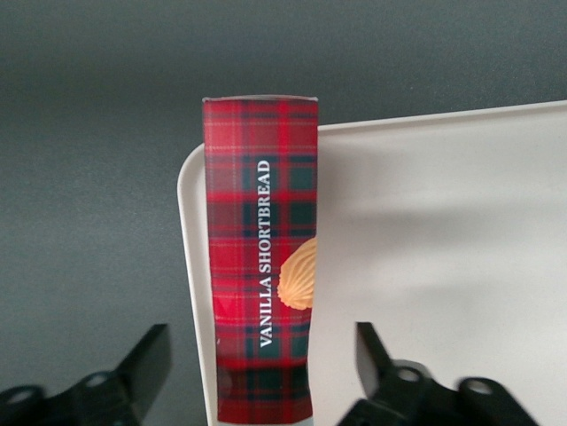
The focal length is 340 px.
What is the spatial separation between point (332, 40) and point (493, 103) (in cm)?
11.8

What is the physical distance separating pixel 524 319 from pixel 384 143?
0.528ft

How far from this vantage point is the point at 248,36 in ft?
0.75

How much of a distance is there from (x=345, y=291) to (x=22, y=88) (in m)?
0.26

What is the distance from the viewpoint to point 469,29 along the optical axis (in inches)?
9.13

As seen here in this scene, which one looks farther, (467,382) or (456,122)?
(456,122)

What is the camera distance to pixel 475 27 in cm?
23.2

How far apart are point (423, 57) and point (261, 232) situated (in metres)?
0.19

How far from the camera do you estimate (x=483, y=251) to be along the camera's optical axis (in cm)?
24.0

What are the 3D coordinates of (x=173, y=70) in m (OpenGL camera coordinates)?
(-0.075, 0.098, -0.228)

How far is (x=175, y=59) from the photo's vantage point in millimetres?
228

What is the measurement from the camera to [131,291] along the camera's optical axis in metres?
0.23

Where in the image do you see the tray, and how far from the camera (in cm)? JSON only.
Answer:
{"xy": [442, 266], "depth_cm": 24.0}

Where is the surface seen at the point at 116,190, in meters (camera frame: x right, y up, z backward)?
(-0.115, 0.018, -0.231)

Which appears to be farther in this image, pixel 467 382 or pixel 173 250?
pixel 173 250

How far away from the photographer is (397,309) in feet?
0.79

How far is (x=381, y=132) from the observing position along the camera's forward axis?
0.766ft

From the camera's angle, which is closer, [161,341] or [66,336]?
[161,341]

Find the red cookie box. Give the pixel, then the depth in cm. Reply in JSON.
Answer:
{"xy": [260, 266], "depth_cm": 12.4}
